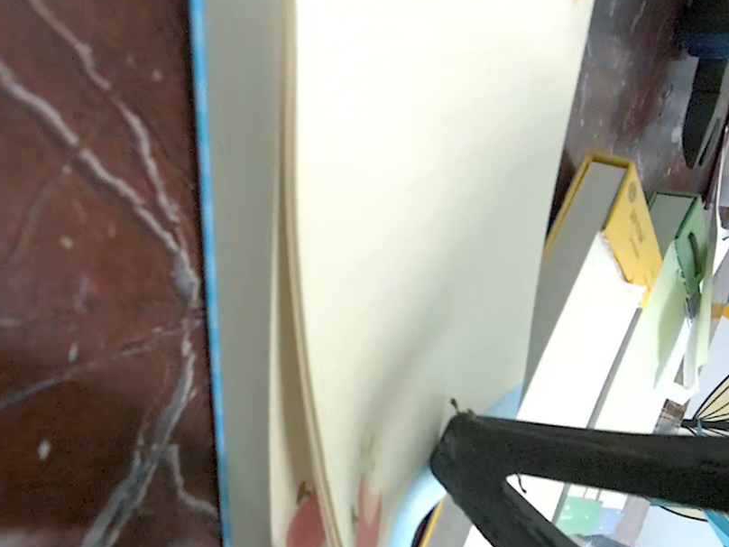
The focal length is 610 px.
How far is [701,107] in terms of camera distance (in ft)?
0.839

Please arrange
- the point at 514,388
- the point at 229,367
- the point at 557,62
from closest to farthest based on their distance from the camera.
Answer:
1. the point at 229,367
2. the point at 557,62
3. the point at 514,388

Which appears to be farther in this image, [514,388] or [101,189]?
[514,388]

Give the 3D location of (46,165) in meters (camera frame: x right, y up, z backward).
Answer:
(-0.035, 0.011, -0.062)

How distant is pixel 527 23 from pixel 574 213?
0.091 meters

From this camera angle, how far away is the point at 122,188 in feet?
0.231

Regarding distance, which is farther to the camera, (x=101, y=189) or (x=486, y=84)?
(x=486, y=84)

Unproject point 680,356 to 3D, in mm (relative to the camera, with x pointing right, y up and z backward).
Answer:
(167, -42, -364)

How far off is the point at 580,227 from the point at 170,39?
5.83 inches

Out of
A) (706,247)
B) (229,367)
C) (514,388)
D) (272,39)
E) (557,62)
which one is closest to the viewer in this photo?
(272,39)

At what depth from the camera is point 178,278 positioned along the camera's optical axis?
0.081 meters

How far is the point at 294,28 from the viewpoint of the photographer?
0.222 ft

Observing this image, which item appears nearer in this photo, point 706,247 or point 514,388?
point 514,388

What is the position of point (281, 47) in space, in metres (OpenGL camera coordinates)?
(-0.010, 0.024, -0.068)

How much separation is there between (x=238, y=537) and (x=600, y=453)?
0.072 metres

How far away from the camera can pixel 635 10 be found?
8.05 inches

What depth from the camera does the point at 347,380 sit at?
0.100m

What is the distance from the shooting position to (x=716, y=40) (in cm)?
23.8

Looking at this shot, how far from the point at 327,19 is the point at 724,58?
0.733ft

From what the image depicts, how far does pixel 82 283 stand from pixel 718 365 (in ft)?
2.630

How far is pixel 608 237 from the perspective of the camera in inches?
7.66

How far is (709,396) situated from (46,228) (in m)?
0.810

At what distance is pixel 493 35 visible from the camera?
102 millimetres
